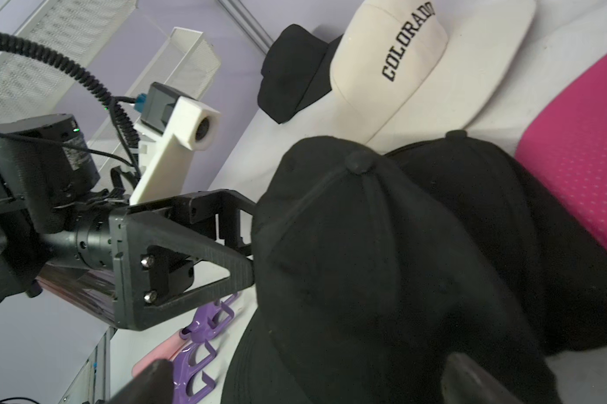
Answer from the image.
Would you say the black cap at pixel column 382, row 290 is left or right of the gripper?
Right.
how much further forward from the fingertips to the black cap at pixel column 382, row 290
Roughly 3.7 cm.
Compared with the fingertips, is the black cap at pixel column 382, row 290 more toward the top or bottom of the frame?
Top.
